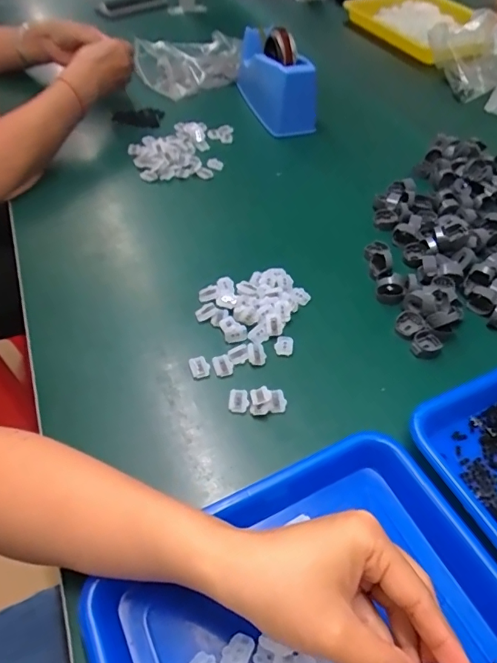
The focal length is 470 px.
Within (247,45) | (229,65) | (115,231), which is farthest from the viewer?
(229,65)

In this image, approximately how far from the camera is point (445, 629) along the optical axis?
22.3 centimetres

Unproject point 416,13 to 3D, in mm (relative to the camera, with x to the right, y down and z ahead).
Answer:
(368, -696, 1019)

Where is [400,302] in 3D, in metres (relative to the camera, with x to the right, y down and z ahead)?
(0.158, -0.031, 0.486)

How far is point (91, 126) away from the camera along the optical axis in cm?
67.7

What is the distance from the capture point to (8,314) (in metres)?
0.761

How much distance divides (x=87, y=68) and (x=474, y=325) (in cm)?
57.8

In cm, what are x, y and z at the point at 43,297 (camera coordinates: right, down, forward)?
(-21.7, -3.6, 49.5)

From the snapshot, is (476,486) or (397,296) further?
(397,296)

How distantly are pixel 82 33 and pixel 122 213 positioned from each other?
13.04 inches

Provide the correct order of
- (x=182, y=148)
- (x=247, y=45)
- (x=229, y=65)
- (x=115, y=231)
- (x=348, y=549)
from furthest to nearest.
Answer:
(x=229, y=65), (x=247, y=45), (x=182, y=148), (x=115, y=231), (x=348, y=549)

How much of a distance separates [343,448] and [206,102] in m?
0.660

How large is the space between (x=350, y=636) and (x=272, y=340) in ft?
0.884

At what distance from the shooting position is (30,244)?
533mm

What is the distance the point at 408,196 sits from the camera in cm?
56.9

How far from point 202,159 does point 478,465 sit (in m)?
0.504

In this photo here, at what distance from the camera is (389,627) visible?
25.5 cm

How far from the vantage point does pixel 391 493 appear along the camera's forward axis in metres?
0.353

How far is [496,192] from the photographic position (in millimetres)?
596

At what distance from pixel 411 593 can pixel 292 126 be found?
63.6 centimetres

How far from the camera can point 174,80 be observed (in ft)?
2.659

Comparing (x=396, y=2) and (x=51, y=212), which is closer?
(x=51, y=212)

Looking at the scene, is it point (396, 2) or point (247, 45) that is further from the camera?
point (396, 2)
